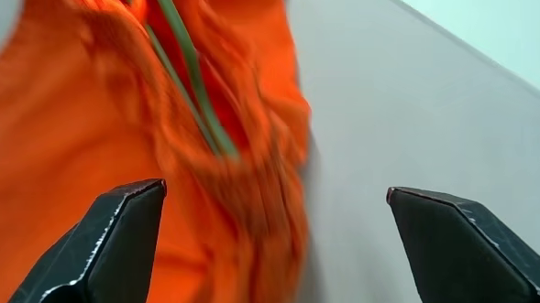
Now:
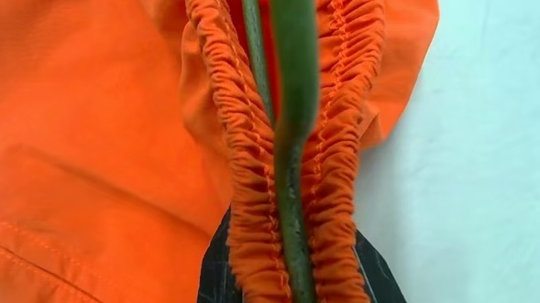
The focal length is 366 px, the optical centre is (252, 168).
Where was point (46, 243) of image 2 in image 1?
out of view
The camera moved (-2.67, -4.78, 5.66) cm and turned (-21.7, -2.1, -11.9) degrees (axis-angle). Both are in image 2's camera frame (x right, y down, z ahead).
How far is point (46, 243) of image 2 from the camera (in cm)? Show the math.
Match in image 1: out of view, so can't triangulate
Depth ≈ 12.3 cm
